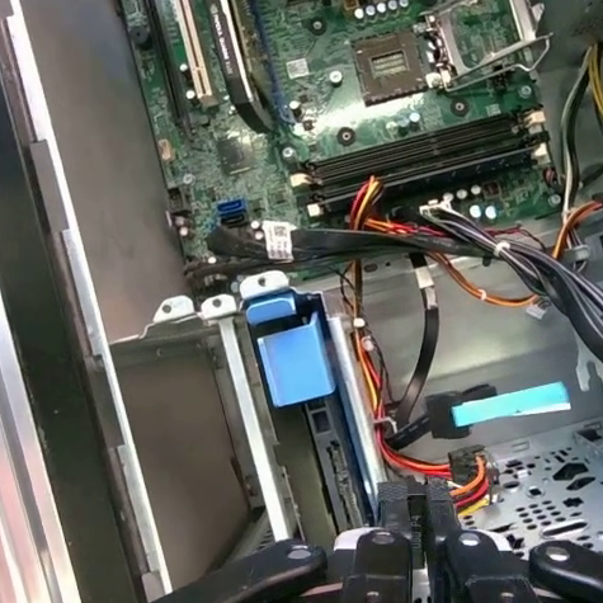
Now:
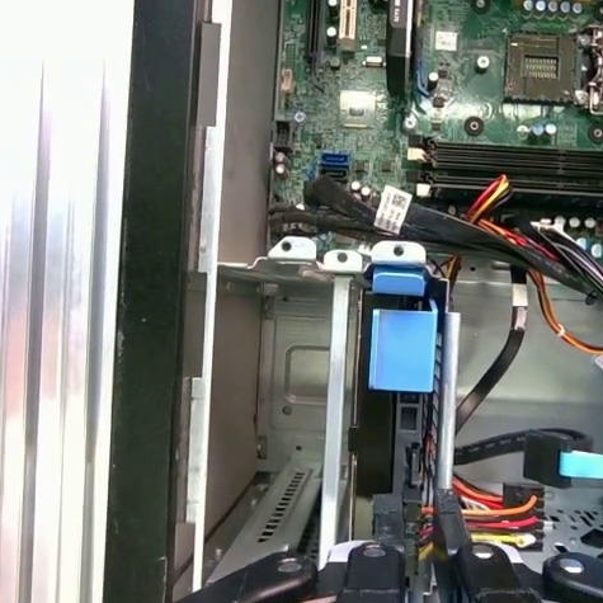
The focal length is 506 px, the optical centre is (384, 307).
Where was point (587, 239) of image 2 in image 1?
[479, 205]
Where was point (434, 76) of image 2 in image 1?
[295, 104]
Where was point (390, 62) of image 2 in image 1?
[240, 110]
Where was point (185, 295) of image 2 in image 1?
[88, 378]
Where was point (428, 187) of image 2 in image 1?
[317, 205]
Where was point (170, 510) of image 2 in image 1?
[131, 565]
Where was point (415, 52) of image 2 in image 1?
[264, 91]
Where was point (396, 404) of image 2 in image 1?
[307, 412]
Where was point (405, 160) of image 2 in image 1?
[292, 187]
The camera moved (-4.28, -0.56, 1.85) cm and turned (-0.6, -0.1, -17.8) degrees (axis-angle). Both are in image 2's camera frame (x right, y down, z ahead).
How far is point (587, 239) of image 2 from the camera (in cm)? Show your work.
In image 1: (479, 205)
Lens distortion: small
With the camera's turn undone = (479, 205) rotated by (0.6, 0.1, 17.8) degrees = (508, 234)
Disparity in x = 508 − 587 = -79 px
Pixels from centre = 508 − 384 = 124 px
Depth = (focal length × move right − pixels from centre × move ahead) / disparity = (506 × (-4.28) − 124 × 1.85) / (-79) = (-2165.68 − 229.4) / (-79) = -2395.08 / (-79) = 30.3 cm
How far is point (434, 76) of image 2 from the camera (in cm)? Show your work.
In image 1: (295, 104)
Lens distortion: small
With the camera's turn undone = (295, 104) rotated by (0.6, 0.1, 17.8) degrees = (363, 80)
Disparity in x = 363 − 434 = -71 px
Pixels from centre = 363 − 384 = -21 px
Depth = (focal length × move right − pixels from centre × move ahead) / disparity = (506 × (-4.28) − (-21) × 1.85) / (-71) = (-2165.68 − (-38.85)) / (-71) = -2126.83 / (-71) = 30.0 cm
